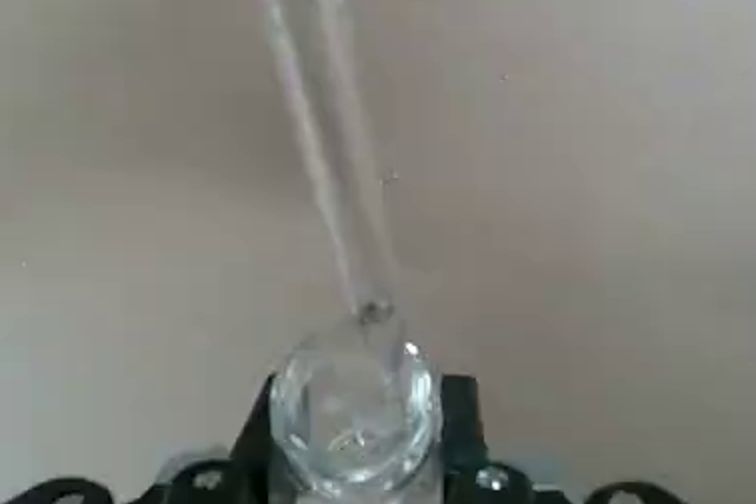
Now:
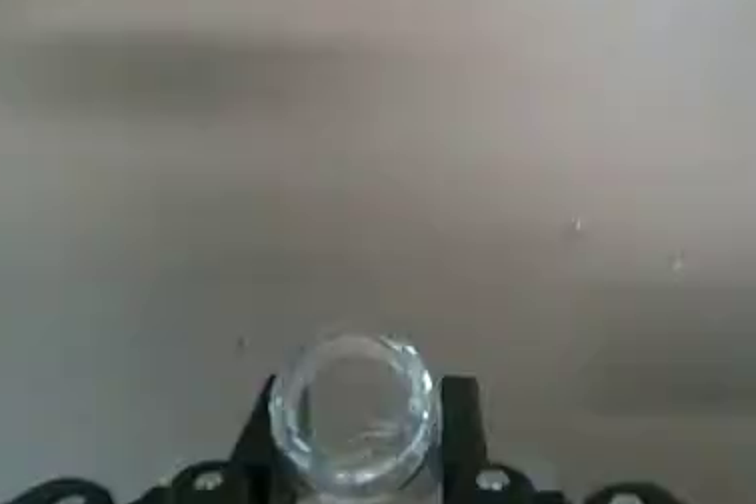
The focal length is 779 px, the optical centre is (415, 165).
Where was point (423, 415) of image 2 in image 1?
moved
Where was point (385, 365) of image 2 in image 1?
moved
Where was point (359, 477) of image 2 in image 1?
moved
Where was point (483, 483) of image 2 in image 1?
on the gripper
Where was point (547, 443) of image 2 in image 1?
out of view
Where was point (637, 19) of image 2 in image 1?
hidden
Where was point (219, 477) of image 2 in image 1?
on the gripper
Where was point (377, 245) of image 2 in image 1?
out of view
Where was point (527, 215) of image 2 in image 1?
out of view
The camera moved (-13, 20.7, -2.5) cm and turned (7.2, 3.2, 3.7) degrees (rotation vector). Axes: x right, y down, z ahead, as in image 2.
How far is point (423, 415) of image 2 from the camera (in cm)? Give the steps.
In image 1: it moved, so can't triangulate
Estimated depth ≈ 12.7 cm
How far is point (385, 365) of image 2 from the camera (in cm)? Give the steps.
In image 1: it moved, so can't triangulate
Estimated depth ≈ 13.2 cm
